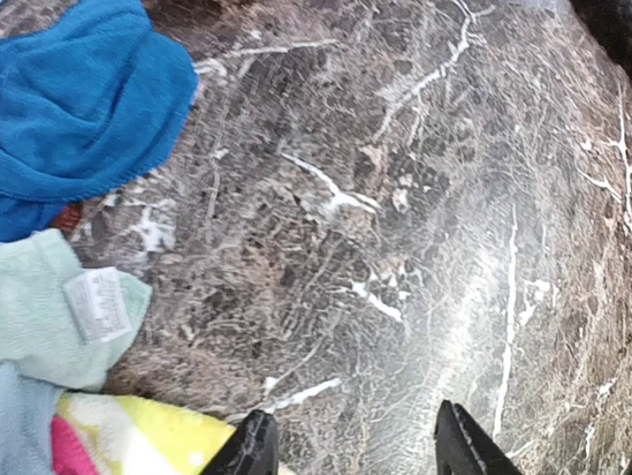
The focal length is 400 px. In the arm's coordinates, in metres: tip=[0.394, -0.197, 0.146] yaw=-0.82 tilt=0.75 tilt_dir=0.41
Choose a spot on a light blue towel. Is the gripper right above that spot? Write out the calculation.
Light blue towel: at (31, 424)
Going straight down, the gripper lands at: (287, 371)
Gap right in the image ≈ -0.129 m
Gap up in the image ≈ -0.029 m
Image right, in the arm's axes = (cos(yaw), sin(yaw)) = (cos(-0.82), sin(-0.82)) = (0.682, -0.731)
Image up, in the arm's axes = (-sin(yaw), cos(yaw)) = (0.731, 0.682)
Move = gap right × image right + gap up × image up = -0.129 × (0.682, -0.731) + (-0.029) × (0.731, 0.682) = (-0.109, 0.075) m
New position = tip + move = (0.394, -0.197) + (-0.109, 0.075) = (0.285, -0.122) m
Distance to move = √((-0.109)² + 0.075²) = 0.132 m
Lined up (within 0.02 m)? 0.132 ≥ 0.02, so no
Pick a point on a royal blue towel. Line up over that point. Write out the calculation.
Royal blue towel: at (93, 92)
Going straight down, the gripper lands at: (287, 371)
Gap right in the image ≈ -0.125 m
Gap up in the image ≈ 0.148 m
Image right, in the arm's axes = (cos(yaw), sin(yaw)) = (cos(-0.82), sin(-0.82)) = (0.682, -0.731)
Image up, in the arm's axes = (-sin(yaw), cos(yaw)) = (0.731, 0.682)
Move = gap right × image right + gap up × image up = -0.125 × (0.682, -0.731) + 0.148 × (0.731, 0.682) = (0.023, 0.192) m
New position = tip + move = (0.394, -0.197) + (0.023, 0.192) = (0.417, -0.005) m
Distance to move = √(0.023² + 0.192²) = 0.193 m
Lined up before the move (within 0.02 m)? 0.193 ≥ 0.02, so no
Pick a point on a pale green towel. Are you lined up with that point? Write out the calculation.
Pale green towel: at (33, 332)
Going straight down, the gripper lands at: (287, 371)
Gap right in the image ≈ -0.121 m
Gap up in the image ≈ 0.016 m
Image right, in the arm's axes = (cos(yaw), sin(yaw)) = (cos(-0.82), sin(-0.82)) = (0.682, -0.731)
Image up, in the arm's axes = (-sin(yaw), cos(yaw)) = (0.731, 0.682)
Move = gap right × image right + gap up × image up = -0.121 × (0.682, -0.731) + 0.016 × (0.731, 0.682) = (-0.071, 0.099) m
New position = tip + move = (0.394, -0.197) + (-0.071, 0.099) = (0.323, -0.098) m
Distance to move = √((-0.071)² + 0.099²) = 0.122 m
Lined up (within 0.02 m)? 0.122 ≥ 0.02, so no
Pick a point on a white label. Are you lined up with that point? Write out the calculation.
White label: at (93, 292)
Going straight down, the gripper lands at: (287, 371)
Gap right in the image ≈ -0.093 m
Gap up in the image ≈ 0.036 m
Image right, in the arm's axes = (cos(yaw), sin(yaw)) = (cos(-0.82), sin(-0.82)) = (0.682, -0.731)
Image up, in the arm's axes = (-sin(yaw), cos(yaw)) = (0.731, 0.682)
Move = gap right × image right + gap up × image up = -0.093 × (0.682, -0.731) + 0.036 × (0.731, 0.682) = (-0.037, 0.093) m
New position = tip + move = (0.394, -0.197) + (-0.037, 0.093) = (0.357, -0.104) m
Distance to move = √((-0.037)² + 0.093²) = 0.100 m
Lined up (within 0.02 m)? 0.100 ≥ 0.02, so no
